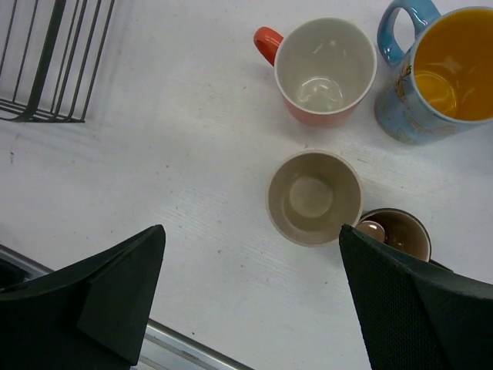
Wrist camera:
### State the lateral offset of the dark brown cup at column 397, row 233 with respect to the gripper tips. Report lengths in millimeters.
Maybe 139 mm to the right.

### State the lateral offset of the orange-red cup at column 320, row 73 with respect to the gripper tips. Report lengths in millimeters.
Maybe 76 mm to the right.

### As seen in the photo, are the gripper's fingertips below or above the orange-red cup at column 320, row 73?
In the photo, the gripper's fingertips are below the orange-red cup at column 320, row 73.

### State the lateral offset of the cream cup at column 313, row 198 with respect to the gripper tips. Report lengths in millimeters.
Maybe 70 mm to the right.

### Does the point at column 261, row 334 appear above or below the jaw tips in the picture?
The point at column 261, row 334 appears below the jaw tips in the picture.

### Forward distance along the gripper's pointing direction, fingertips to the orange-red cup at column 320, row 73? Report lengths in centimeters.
Looks like 23 cm.

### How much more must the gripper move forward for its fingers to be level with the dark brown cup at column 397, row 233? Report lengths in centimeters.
Roughly 7 cm.

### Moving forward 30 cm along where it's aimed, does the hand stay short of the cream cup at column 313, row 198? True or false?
False

